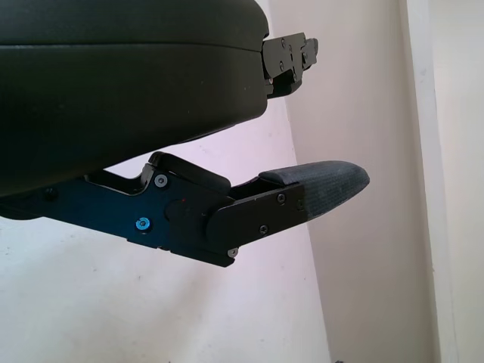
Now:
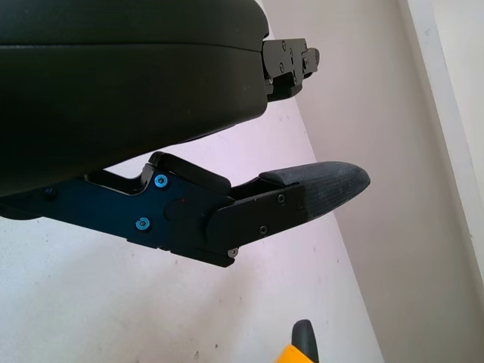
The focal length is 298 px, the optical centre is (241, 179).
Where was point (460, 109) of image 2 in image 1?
[443, 149]
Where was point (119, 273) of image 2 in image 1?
[79, 286]
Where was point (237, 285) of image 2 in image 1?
[201, 301]
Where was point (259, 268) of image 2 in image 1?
[226, 283]
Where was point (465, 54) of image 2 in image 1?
[455, 99]
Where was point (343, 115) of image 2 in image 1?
[332, 136]
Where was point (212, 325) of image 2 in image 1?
[168, 341]
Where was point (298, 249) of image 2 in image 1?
[267, 265]
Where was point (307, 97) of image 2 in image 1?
[300, 113]
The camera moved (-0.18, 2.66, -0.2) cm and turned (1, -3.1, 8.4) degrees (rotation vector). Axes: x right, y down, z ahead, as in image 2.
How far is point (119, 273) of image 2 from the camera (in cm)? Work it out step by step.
Same point in image 1: (79, 286)
Lens distortion: small
Without the rotation = (79, 286) rotated by (-1, 3.1, -8.4) degrees = (115, 310)
Shift in y = 310 - 273 = 37 px
Pixels from centre = 310 - 179 = 131 px
Depth = (focal length * move down - pixels from centre * move ahead) / shift = (298 * 2.66 - 131 * (-0.2)) / 37 = (792.68 - (-26.2)) / 37 = 818.88 / 37 = 22.1 cm
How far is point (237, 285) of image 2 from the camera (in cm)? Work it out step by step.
Same point in image 1: (201, 301)
Lens distortion: small
Without the rotation = (201, 301) rotated by (-1, 3.1, -8.4) degrees = (236, 310)
Shift in y = 310 - 285 = 25 px
Pixels from centre = 310 - 179 = 131 px
Depth = (focal length * move down - pixels from centre * move ahead) / shift = (298 * 2.66 - 131 * (-0.2)) / 25 = (792.68 - (-26.2)) / 25 = 818.88 / 25 = 32.8 cm
